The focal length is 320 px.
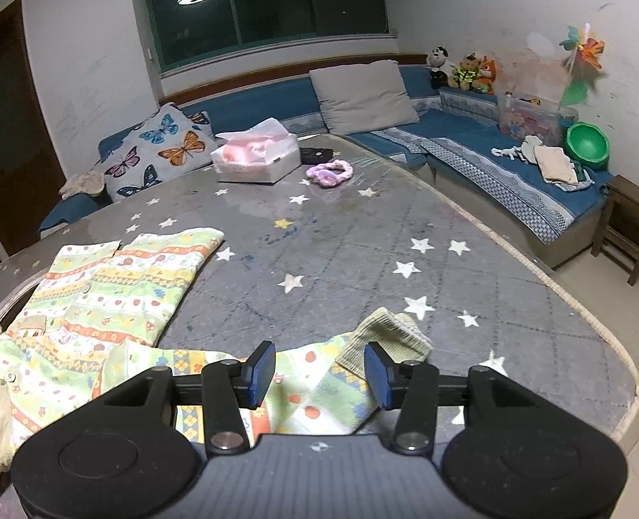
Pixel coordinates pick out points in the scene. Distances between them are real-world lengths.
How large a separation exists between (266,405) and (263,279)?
129 mm

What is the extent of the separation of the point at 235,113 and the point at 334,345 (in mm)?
1837

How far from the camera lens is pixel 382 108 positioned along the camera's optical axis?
177.6cm

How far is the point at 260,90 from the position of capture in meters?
1.69

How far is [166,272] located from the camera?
297 millimetres

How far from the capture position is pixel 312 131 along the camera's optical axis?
186.9 centimetres

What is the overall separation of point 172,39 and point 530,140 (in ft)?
8.55

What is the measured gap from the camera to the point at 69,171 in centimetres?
158.6

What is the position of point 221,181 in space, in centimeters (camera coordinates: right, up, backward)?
(-16.7, 13.3, -51.2)

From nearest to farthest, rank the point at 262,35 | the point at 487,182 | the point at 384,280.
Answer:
the point at 384,280
the point at 487,182
the point at 262,35

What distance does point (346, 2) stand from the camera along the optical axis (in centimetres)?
217.9

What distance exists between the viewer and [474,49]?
162.9 cm

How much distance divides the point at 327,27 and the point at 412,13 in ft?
2.51

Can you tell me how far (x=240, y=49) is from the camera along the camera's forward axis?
7.050ft

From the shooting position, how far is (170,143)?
1.43m

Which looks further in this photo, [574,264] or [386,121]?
[386,121]

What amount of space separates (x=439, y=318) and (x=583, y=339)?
4.96 inches

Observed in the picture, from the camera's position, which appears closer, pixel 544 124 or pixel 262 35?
pixel 544 124

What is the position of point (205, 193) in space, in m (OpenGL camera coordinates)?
(-0.183, 0.107, -0.481)

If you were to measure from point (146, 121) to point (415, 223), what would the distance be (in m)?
1.74

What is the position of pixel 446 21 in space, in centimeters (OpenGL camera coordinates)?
(93.8, 179.2, -172.4)

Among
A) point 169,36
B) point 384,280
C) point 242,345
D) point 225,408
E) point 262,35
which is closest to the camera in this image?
point 225,408

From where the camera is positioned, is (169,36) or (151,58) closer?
(151,58)
